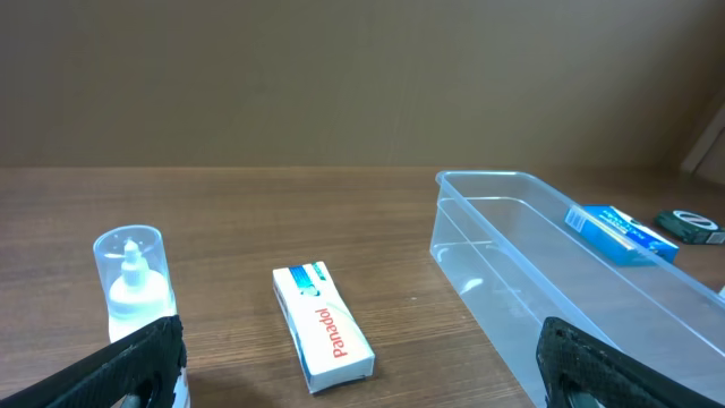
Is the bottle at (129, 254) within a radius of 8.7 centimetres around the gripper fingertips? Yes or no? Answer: no
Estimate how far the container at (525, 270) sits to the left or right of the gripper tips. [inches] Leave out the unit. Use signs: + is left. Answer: -4.8
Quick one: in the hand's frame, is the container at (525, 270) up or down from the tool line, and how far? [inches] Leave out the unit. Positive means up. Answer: -3.6
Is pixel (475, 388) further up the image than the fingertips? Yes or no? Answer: no
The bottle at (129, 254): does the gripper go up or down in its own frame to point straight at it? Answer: down
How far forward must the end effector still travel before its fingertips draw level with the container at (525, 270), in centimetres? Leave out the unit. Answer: 15.5
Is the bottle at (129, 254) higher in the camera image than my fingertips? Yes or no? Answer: yes
